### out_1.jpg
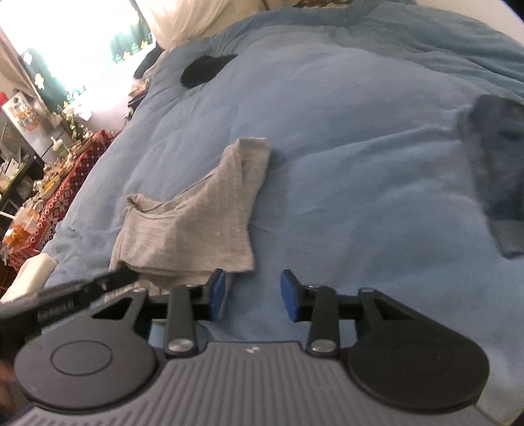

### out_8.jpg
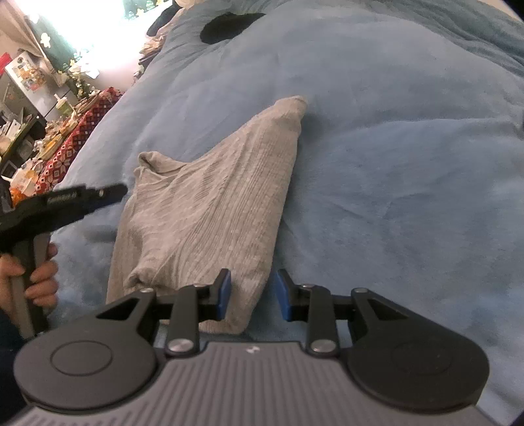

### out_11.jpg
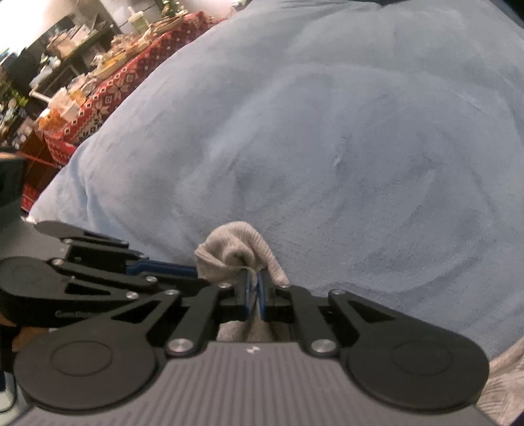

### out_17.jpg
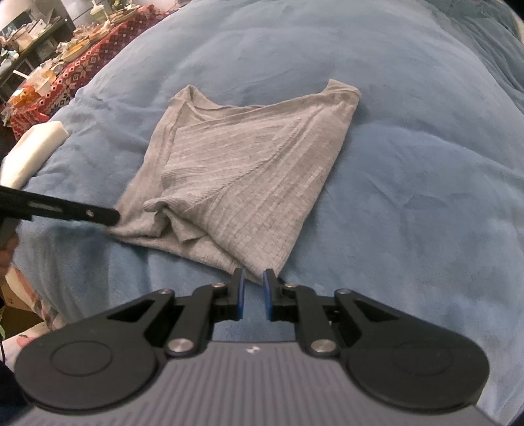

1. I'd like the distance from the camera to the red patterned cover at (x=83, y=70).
858 mm.
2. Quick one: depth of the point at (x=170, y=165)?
251 mm.
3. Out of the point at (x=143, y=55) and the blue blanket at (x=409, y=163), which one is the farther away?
The point at (x=143, y=55).
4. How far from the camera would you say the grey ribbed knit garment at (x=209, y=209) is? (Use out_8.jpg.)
185 mm.
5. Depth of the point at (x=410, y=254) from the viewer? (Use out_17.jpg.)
171 mm.
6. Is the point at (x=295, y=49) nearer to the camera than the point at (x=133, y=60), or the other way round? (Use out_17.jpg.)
The point at (x=295, y=49).
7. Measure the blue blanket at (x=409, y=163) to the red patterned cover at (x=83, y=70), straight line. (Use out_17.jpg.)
1476 mm.
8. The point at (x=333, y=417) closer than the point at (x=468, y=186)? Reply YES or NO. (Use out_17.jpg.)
YES.
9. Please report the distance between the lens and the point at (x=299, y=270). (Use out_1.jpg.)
201 mm.
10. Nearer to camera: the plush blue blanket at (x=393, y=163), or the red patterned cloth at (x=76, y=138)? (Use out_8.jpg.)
The plush blue blanket.
